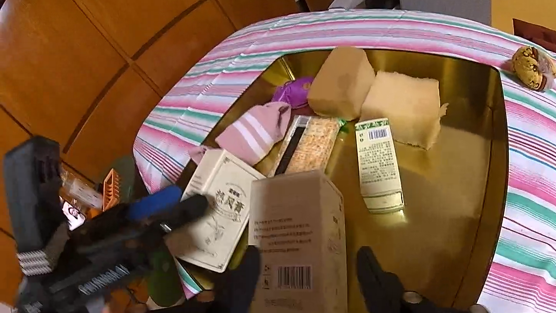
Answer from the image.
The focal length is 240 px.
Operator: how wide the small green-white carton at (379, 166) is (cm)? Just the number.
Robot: 2.9
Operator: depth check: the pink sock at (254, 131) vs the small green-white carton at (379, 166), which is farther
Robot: pink sock
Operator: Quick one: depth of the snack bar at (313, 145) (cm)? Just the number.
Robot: 21.6
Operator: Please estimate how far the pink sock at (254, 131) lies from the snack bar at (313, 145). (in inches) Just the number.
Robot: 2.6
